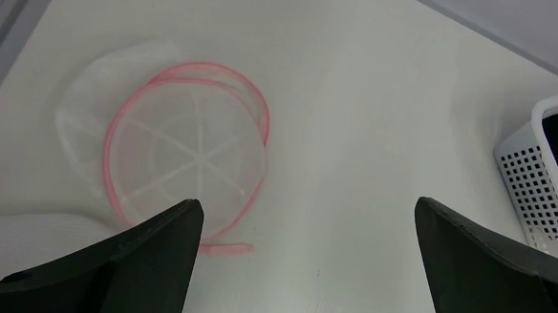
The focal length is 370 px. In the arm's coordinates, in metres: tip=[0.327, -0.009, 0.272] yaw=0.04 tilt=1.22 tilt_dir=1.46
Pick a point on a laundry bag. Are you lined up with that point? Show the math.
Laundry bag: pixel (185, 155)
Spot straight below the gripper: (216, 254)
Error right in the image: about -0.039 m
Error up in the image: about 0.100 m
Image right, in the arm's axes = (cos(yaw), sin(yaw)) = (cos(0.04), sin(0.04)) = (0.999, 0.040)
Image up, in the arm's axes = (-sin(yaw), cos(yaw)) = (-0.040, 0.999)
Move = error right * image right + error up * image up = -0.039 * (0.999, 0.040) + 0.100 * (-0.040, 0.999) = (-0.043, 0.098) m
New position = tip + move = (0.327, -0.009) + (-0.043, 0.098) = (0.284, 0.089) m
Distance to move = sqrt((-0.043)^2 + 0.098^2) = 0.107 m
Lined up (within 0.02 m)? 0.107 >= 0.02, so no
